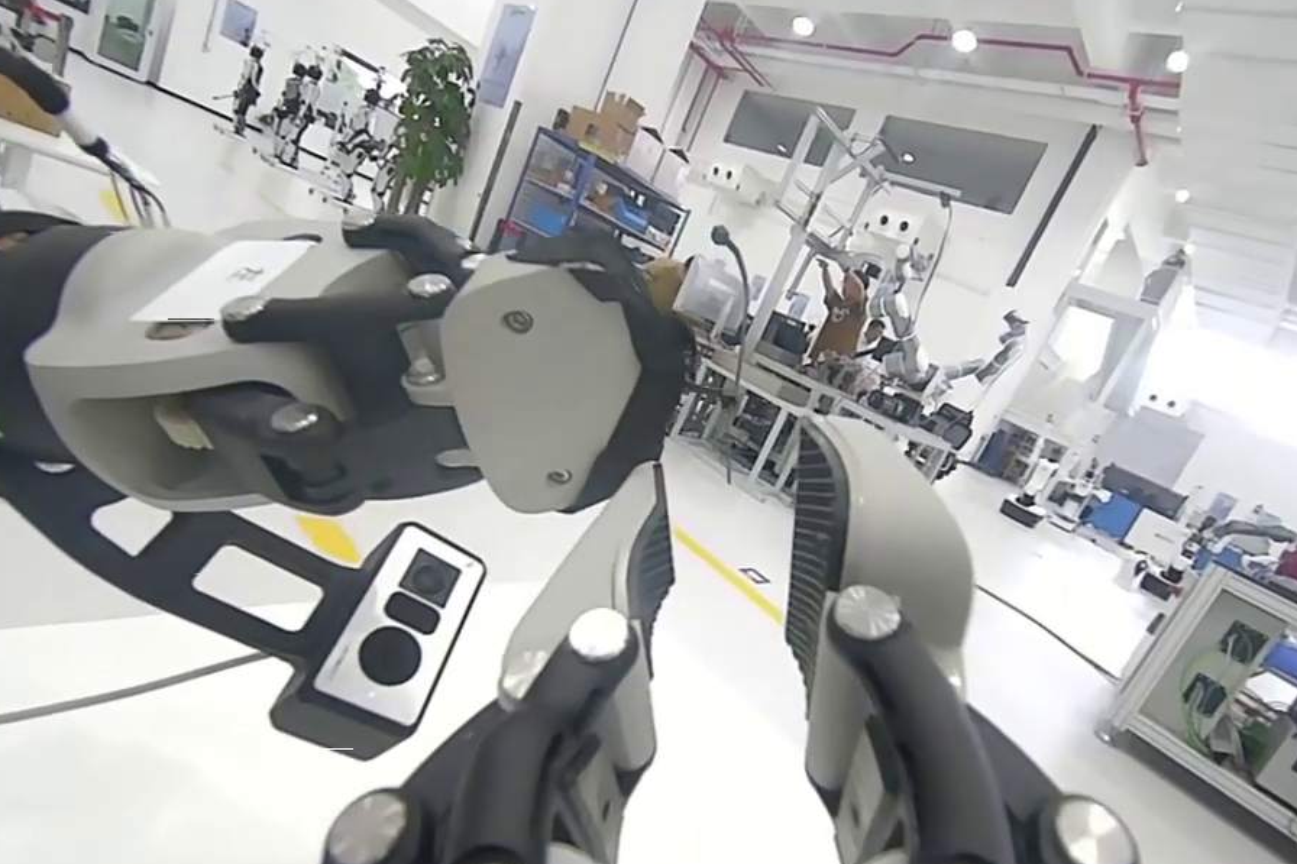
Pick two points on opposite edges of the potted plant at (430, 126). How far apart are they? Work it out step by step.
Real size ≈ 54.4 cm
Opposite edges: (398, 122), (469, 131)
Size in the image = √((469 − 398)² + (131 − 122)²) = 72 px
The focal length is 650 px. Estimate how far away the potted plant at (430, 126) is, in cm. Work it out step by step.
Depth = focal length × real size ÷ size in the image = 650 × 54.4 ÷ 72 = 491.1 cm
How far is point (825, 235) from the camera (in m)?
4.88
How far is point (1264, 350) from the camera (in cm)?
593.5
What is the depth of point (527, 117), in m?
4.72
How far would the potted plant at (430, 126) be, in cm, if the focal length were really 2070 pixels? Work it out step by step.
Depth = focal length × real size ÷ size in the image = 2070 × 54.4 ÷ 72 = 1564.0 cm
